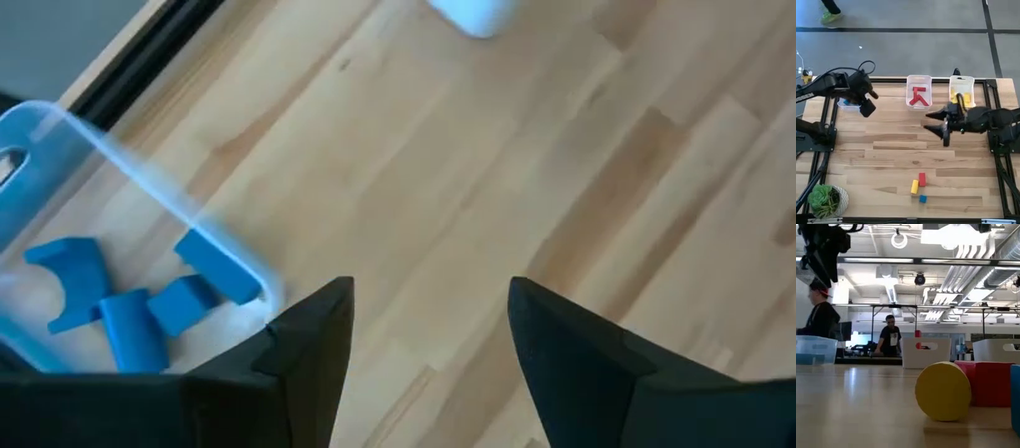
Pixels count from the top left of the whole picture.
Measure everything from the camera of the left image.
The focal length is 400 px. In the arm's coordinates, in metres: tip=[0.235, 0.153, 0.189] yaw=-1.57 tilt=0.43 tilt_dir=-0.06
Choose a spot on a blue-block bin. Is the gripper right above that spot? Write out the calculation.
Blue-block bin: at (124, 310)
Where the gripper would land: (408, 273)
Error right in the picture ~ -0.196 m
Error up in the picture ~ -0.023 m
Picture right, in the arm's axes = (cos(yaw), sin(yaw)) = (cos(-1.57), sin(-1.57)) = (0.001, -1.000)
Picture up, in the arm's axes = (-sin(yaw), cos(yaw)) = (1.000, 0.001)
Move = error right * picture right + error up * picture up = -0.196 * (0.001, -1.000) + (-0.023) * (1.000, 0.001) = (-0.023, 0.196) m
Goal = tip + move = (0.235, 0.153) + (-0.023, 0.196) = (0.212, 0.349) m
Length of the move = sqrt((-0.023)**2 + 0.196**2) = 0.197 m
Lined up (within 0.02 m)? 0.197 >= 0.02, so no
